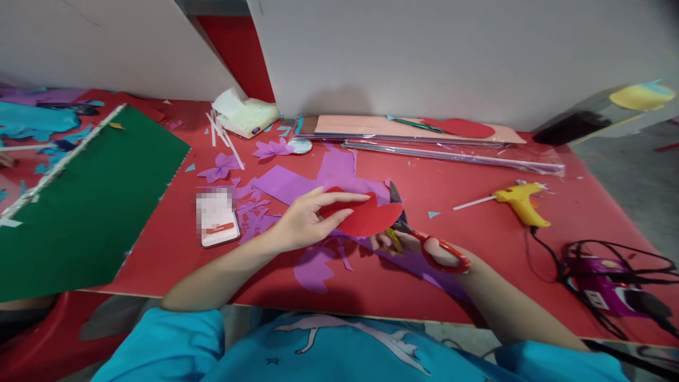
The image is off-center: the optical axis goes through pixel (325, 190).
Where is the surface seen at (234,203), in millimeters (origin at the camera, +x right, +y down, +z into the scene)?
(-197, 37, 364)

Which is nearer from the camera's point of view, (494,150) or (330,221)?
(330,221)

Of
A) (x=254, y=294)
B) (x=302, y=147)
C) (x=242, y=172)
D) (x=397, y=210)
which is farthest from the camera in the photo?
(x=302, y=147)

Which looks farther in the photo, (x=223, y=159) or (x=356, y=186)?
(x=223, y=159)

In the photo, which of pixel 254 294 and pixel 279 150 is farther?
pixel 279 150

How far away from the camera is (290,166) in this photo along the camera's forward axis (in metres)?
0.412

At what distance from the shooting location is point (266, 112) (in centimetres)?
45.0

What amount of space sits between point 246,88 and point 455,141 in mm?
583

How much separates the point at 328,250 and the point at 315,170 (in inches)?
9.25

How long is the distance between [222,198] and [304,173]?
192mm

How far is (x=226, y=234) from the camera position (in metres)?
0.322

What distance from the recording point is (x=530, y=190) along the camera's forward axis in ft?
1.177

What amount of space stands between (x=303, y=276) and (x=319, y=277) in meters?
0.028

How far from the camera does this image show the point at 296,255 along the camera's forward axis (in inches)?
12.29

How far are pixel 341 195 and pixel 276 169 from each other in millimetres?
276

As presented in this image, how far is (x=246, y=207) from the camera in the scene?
35.9cm

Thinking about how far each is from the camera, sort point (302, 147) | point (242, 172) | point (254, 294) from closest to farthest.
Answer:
point (254, 294) → point (242, 172) → point (302, 147)

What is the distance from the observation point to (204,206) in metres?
0.365

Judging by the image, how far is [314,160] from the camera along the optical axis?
0.422 meters

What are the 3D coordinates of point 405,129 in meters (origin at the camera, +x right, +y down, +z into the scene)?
(0.197, -0.203, 0.415)

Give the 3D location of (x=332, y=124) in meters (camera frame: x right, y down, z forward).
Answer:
(0.016, -0.228, 0.435)

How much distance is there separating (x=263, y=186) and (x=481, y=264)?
16.28 inches

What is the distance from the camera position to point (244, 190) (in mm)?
379
